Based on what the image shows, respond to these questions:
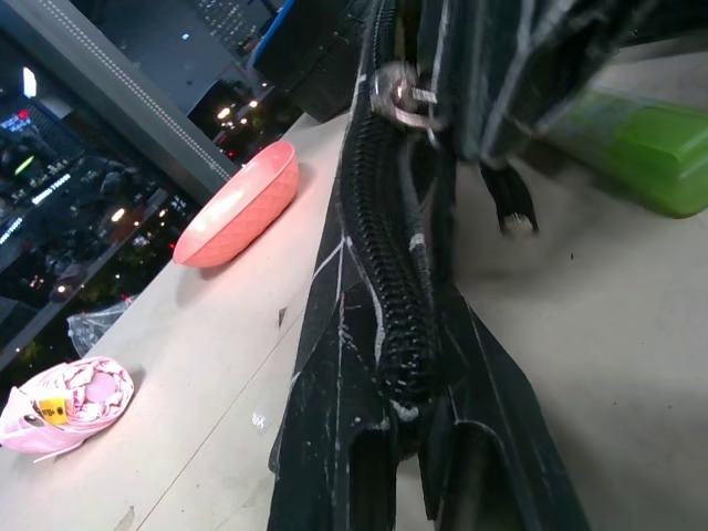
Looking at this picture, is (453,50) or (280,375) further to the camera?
(280,375)

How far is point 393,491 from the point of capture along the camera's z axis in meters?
0.060

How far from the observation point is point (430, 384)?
0.061 metres

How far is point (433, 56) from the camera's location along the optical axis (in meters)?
0.073

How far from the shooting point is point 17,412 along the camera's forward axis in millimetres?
301

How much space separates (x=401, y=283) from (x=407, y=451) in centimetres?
2.5

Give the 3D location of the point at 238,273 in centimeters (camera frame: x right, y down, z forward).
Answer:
(-9.3, 0.5, 35.6)

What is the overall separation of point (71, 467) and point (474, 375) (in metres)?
0.332

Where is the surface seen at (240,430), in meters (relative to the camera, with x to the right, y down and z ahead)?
(-0.049, 0.071, 0.189)

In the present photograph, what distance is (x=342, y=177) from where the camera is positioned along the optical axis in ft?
0.256

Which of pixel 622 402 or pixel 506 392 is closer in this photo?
pixel 506 392

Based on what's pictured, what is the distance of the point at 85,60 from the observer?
0.621 m

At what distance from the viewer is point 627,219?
120mm

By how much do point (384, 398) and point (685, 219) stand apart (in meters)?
0.096

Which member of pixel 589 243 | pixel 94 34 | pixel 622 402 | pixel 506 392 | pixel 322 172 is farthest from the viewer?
pixel 94 34

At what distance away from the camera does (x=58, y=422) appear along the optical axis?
28.1cm

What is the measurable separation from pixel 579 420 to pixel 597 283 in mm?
39

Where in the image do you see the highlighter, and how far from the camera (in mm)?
(643, 148), 118 mm
